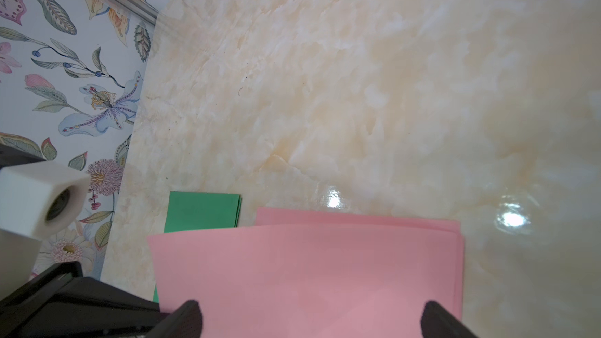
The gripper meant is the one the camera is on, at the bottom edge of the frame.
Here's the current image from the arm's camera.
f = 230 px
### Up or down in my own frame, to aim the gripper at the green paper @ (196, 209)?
Go down.

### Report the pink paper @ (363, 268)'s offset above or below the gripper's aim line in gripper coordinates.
The gripper should go 3.5 cm down.

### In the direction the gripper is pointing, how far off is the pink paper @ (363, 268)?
I'd say 6.2 cm.

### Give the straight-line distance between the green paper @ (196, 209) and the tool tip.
I'd put it at 28.9 cm.

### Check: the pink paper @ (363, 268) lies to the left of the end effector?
Nope.

